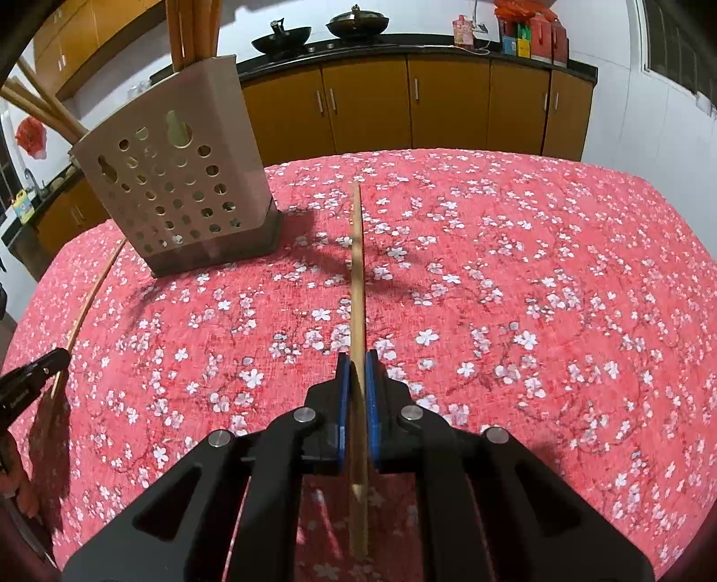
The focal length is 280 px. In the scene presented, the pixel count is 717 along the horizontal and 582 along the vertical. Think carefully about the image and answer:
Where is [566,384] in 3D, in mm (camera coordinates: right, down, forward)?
(107, 48, 106)

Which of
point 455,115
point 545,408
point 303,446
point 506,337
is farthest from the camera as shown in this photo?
point 455,115

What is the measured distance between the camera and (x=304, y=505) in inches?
3.56

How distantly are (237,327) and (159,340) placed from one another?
0.07 meters

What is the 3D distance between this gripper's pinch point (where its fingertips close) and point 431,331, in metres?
0.04

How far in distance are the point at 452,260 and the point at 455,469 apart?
140 millimetres

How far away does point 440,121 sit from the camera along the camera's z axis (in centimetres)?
113.4

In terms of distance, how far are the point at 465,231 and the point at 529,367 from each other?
11.2 cm

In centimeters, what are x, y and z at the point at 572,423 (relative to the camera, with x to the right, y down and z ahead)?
(10.4, 6.5, 9.3)

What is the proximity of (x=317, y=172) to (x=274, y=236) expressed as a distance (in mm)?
117

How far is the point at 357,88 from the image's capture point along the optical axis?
1.00 meters

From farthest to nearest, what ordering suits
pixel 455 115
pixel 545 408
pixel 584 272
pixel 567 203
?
1. pixel 455 115
2. pixel 567 203
3. pixel 584 272
4. pixel 545 408

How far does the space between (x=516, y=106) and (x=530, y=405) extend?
1553 millimetres

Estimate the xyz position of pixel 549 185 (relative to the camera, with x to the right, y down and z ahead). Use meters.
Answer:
(0.209, -0.116, 0.234)

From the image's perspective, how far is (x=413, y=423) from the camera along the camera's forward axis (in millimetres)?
72

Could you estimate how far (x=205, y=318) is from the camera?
16.4 cm

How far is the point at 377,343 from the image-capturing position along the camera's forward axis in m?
0.14

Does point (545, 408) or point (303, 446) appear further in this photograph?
point (545, 408)

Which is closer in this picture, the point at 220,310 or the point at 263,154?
the point at 220,310

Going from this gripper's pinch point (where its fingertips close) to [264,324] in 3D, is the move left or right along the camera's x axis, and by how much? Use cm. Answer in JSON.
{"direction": "left", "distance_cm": 5.6}

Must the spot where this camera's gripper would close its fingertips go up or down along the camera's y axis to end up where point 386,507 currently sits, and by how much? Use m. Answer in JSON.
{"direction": "down", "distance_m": 0.053}

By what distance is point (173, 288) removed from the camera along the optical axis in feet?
0.62

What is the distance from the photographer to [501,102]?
1.02 m

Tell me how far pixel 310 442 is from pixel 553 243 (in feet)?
0.69

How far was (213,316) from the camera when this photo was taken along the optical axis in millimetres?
164

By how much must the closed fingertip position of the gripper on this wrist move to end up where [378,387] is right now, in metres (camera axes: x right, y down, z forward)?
(0.006, -0.003, -0.038)

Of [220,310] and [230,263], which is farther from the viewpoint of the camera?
[230,263]
